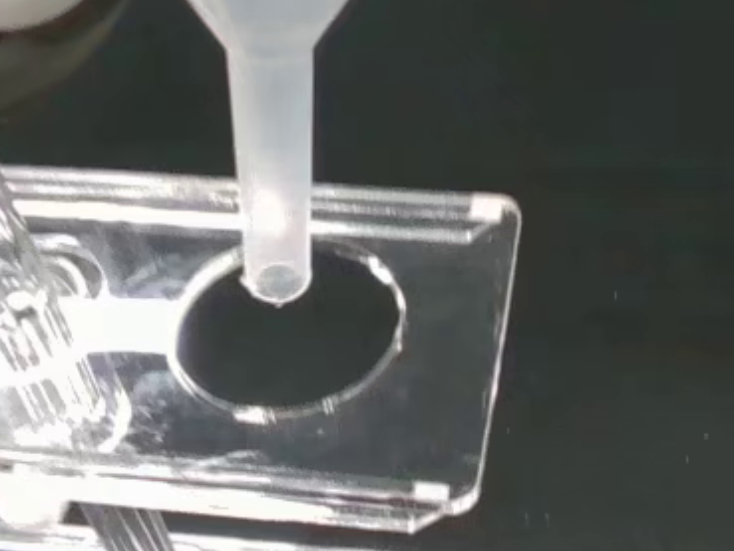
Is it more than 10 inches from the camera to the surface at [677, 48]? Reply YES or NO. YES.
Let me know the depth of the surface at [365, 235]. 10.2 inches.
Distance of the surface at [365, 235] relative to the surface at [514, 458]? 7.9 inches.
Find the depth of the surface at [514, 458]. 17.2 inches.
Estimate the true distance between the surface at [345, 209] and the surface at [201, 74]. 15.0 inches.
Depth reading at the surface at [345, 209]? 10.3 inches.
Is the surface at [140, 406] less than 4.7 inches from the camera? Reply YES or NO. NO.
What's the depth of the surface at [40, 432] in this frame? 9.5 inches.
